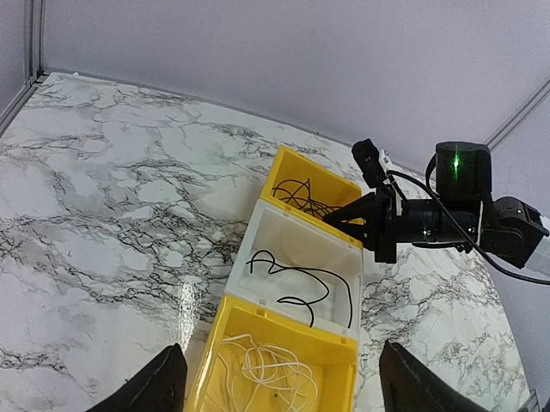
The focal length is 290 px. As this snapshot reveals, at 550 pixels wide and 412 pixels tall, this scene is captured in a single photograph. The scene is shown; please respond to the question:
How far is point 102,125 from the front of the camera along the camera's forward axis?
375 mm

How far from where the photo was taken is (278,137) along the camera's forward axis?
0.554m

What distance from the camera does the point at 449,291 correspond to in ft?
1.701

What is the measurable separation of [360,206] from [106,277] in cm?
30.8

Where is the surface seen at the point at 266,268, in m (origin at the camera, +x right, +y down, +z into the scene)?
(-0.017, 0.071, 0.362)

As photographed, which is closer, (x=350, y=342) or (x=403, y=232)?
(x=350, y=342)

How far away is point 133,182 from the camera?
34.7cm

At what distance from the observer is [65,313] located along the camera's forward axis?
22.0 cm

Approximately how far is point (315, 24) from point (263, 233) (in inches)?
15.59

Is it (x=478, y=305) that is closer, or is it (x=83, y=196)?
(x=83, y=196)

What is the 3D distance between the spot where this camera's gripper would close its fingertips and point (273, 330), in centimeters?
16.4

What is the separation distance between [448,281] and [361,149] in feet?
1.366

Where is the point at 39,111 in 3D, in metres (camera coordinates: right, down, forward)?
(-0.381, -0.159, 0.329)

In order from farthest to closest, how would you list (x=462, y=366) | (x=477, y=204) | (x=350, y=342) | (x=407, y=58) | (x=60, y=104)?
(x=407, y=58) > (x=462, y=366) > (x=60, y=104) > (x=477, y=204) > (x=350, y=342)

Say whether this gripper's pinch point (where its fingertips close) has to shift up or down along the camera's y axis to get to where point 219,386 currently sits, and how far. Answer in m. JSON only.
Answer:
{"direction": "down", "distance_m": 0.120}

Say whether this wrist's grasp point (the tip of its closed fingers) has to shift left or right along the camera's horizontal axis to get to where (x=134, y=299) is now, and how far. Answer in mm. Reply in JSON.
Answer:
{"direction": "left", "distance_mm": 152}

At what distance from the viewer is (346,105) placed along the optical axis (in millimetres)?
613

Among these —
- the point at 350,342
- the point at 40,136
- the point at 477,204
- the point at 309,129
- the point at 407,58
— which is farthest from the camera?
the point at 309,129

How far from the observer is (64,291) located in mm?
231

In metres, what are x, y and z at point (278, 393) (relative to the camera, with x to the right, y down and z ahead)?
(-0.002, 0.194, 0.268)

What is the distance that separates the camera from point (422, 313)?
443 mm

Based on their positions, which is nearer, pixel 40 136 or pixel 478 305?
pixel 40 136

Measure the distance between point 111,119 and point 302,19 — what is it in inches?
14.67

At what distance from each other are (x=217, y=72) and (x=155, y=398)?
554 millimetres

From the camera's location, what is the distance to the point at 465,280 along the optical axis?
0.578 meters

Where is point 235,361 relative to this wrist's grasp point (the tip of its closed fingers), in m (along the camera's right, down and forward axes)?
(-0.048, 0.102, 0.178)

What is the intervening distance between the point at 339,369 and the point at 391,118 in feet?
1.923
